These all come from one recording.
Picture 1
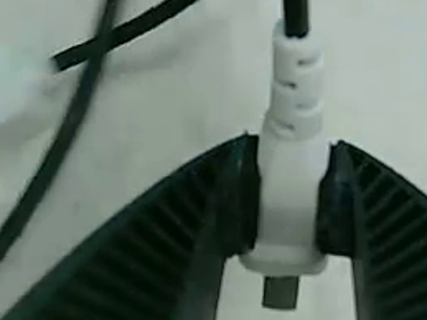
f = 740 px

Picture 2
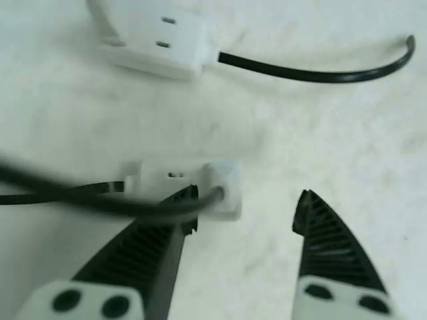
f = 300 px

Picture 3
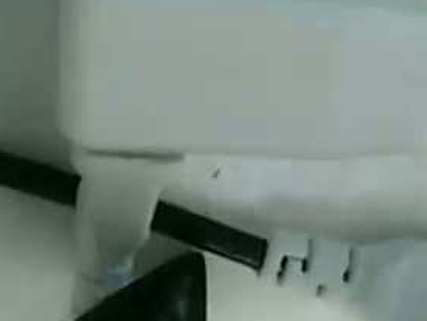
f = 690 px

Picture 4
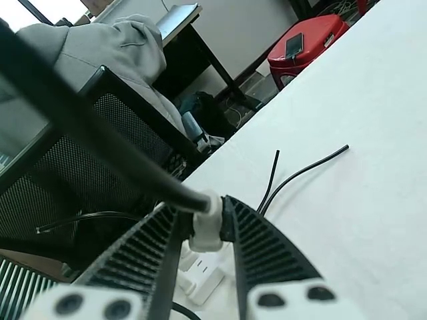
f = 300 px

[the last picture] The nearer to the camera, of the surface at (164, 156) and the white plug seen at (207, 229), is the white plug seen at (207, 229).
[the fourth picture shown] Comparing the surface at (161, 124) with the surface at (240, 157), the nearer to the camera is the surface at (240, 157).
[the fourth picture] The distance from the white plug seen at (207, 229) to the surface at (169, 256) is 1.1 in.
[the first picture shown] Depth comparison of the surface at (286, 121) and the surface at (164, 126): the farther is the surface at (164, 126).
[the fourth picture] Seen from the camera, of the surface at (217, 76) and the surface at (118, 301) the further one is the surface at (217, 76).
